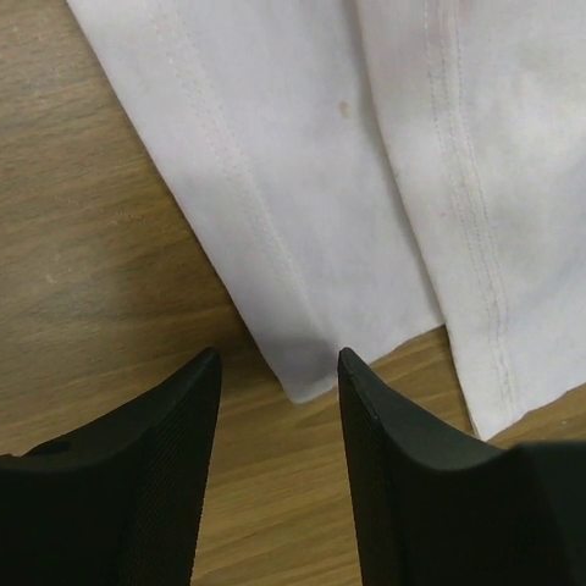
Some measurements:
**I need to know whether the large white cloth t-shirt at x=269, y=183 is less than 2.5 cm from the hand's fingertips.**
no

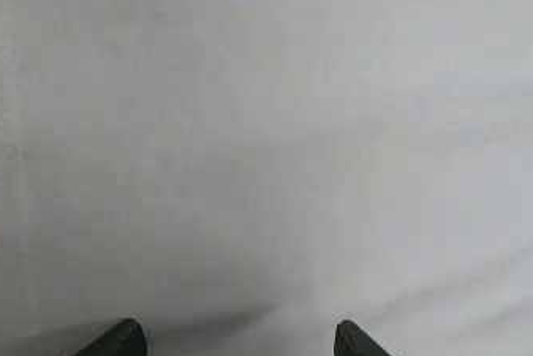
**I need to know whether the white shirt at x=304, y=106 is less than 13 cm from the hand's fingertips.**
yes

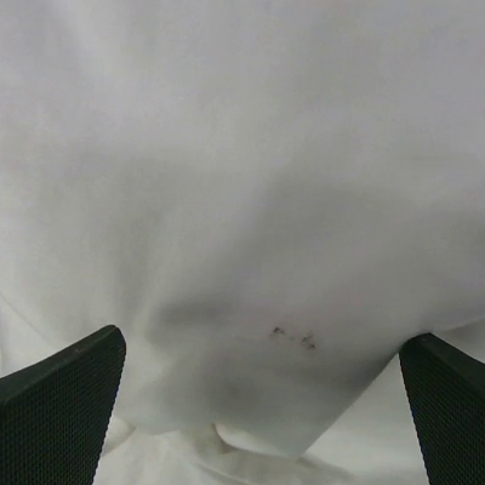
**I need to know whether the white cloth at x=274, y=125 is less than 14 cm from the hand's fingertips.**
yes

